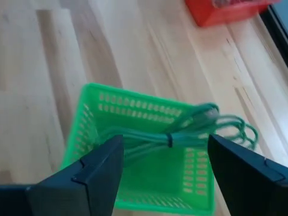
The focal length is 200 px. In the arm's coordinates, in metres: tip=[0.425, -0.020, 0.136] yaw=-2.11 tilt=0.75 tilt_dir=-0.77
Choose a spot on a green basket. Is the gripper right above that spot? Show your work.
Green basket: at (134, 157)
Going straight down, the gripper lands at: (139, 161)
Error right in the image ≈ -0.006 m
Error up in the image ≈ 0.004 m
Image right, in the arm's axes = (cos(yaw), sin(yaw)) = (cos(-2.11), sin(-2.11)) = (-0.513, -0.858)
Image up, in the arm's axes = (-sin(yaw), cos(yaw)) = (0.858, -0.513)
Move = error right × image right + error up × image up = -0.006 × (-0.513, -0.858) + 0.004 × (0.858, -0.513) = (0.007, 0.003) m
Target = tip + move = (0.425, -0.020) + (0.007, 0.003) = (0.432, -0.017) m
Distance to move = √(0.007² + 0.003²) = 0.008 m
Lined up (within 0.02 m)? 0.008 < 0.02, so yes
